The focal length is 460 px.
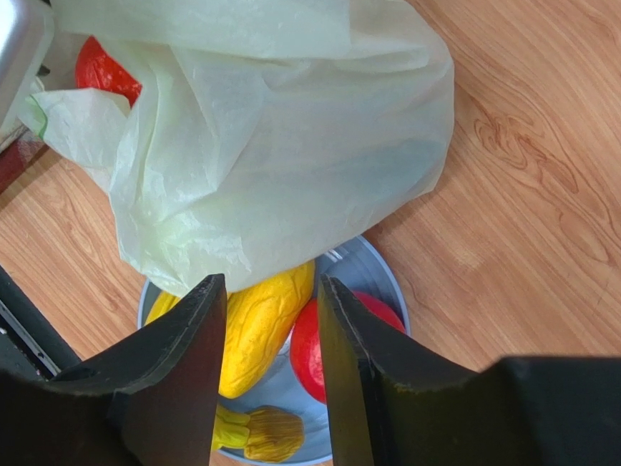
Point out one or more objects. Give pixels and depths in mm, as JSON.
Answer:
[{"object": "plate", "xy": [363, 272], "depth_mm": 335}]

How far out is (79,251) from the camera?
36.4 centimetres

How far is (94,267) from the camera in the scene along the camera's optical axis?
1.196 feet

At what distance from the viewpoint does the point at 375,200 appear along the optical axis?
0.249 metres

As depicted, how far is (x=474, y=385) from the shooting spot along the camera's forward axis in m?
0.042

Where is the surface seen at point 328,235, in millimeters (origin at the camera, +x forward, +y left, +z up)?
(250, -9, -1)

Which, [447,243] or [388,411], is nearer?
[388,411]

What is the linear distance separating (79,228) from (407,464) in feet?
1.194

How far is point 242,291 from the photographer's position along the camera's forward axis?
29.9cm

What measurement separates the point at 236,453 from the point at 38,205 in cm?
25.4

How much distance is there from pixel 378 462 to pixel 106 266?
346 mm

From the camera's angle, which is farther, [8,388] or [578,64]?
[578,64]

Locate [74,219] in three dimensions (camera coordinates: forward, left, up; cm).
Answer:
(36.1, 19.3, 1.1)

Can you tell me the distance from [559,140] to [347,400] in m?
0.297

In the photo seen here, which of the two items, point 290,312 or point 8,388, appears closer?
point 8,388

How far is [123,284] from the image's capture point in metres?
0.364

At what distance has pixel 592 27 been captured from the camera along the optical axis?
31.2cm

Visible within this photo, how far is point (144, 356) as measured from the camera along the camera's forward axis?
81 mm
